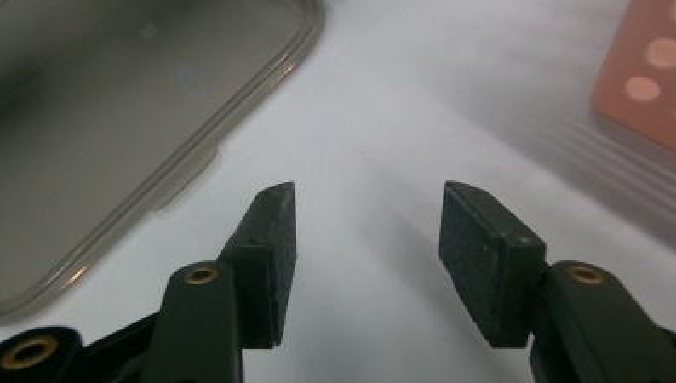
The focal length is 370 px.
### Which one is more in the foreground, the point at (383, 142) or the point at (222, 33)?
The point at (383, 142).

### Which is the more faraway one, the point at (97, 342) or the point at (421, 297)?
The point at (421, 297).

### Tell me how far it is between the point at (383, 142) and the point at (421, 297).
6.6 cm.

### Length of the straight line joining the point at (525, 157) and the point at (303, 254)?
9.3 cm.

